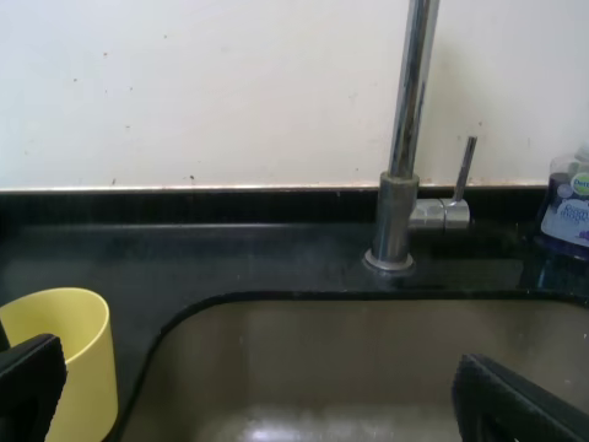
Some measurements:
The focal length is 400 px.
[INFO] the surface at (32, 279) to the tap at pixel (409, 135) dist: 42.5 centimeters.
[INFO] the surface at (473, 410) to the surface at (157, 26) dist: 49.4 centimeters.
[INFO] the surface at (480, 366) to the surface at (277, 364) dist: 32.3 centimeters.
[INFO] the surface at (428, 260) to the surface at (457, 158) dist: 16.3 centimeters.
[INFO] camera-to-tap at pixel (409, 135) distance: 40.0 centimeters.
